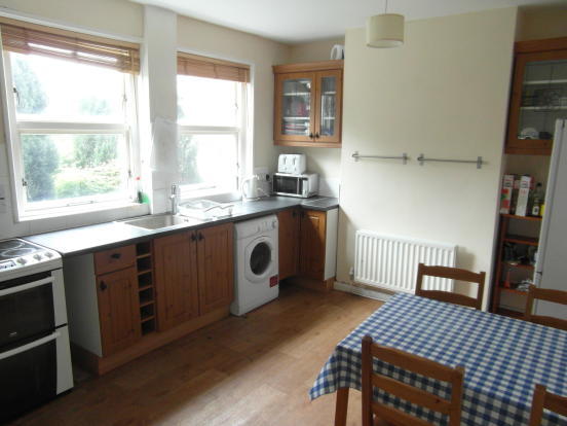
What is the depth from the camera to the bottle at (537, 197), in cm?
323.5
